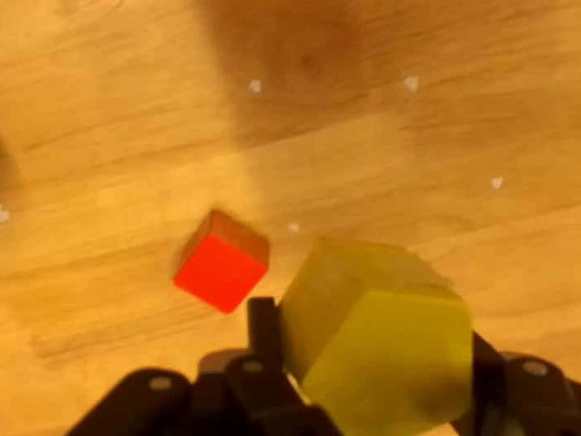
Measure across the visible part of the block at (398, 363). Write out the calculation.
Actual size ≈ 5.3 cm
Edge pixels: (305, 259), (450, 421)
Size in pixels = √((450 - 305)² + (421 - 259)²) = 217 px
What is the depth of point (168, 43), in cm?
27.9
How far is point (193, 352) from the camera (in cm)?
37.9
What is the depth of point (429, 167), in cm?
30.9
